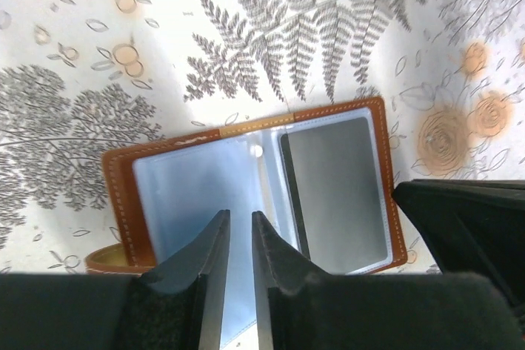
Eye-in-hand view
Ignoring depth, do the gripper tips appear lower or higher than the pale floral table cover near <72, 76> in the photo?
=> lower
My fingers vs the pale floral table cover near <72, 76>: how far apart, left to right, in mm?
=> 80 left
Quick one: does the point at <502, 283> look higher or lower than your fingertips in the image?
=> lower
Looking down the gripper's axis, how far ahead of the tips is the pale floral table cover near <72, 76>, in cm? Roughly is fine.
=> 5
